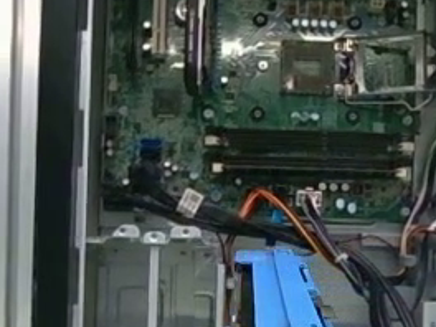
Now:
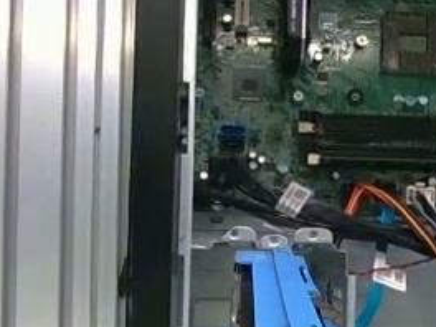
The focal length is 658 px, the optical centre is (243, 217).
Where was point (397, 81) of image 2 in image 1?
[293, 100]
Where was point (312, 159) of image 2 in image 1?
[216, 167]
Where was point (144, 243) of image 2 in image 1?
[46, 238]
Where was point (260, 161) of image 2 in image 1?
[173, 169]
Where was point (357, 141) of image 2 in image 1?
[257, 152]
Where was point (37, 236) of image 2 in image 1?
out of view
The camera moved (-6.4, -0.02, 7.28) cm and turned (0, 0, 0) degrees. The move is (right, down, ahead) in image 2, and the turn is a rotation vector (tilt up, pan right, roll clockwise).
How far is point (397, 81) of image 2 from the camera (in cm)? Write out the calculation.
Match in image 1: (293, 100)
Lens distortion: small
Corrected for the turn = (293, 100) rotated by (0, 0, 0) degrees = (293, 100)
Disparity in x = 293 - 397 = -104 px
Pixels from centre = 293 - 243 = 50 px
Depth = (focal length * move right - pixels from centre * move ahead) / disparity = (658 * (-6.4) - 50 * 7.28) / (-104) = (-4211.2 - 364) / (-104) = -4575.2 / (-104) = 44.0 cm
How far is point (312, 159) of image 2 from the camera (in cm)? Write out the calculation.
Match in image 1: (216, 167)
Lens distortion: small
Corrected for the turn = (216, 167) rotated by (0, 0, 0) degrees = (216, 167)
Disparity in x = 216 - 312 = -96 px
Pixels from centre = 216 - 243 = -27 px
Depth = (focal length * move right - pixels from centre * move ahead) / disparity = (658 * (-6.4) - (-27) * 7.28) / (-96) = (-4211.2 - (-196.56)) / (-96) = -4014.64 / (-96) = 41.8 cm
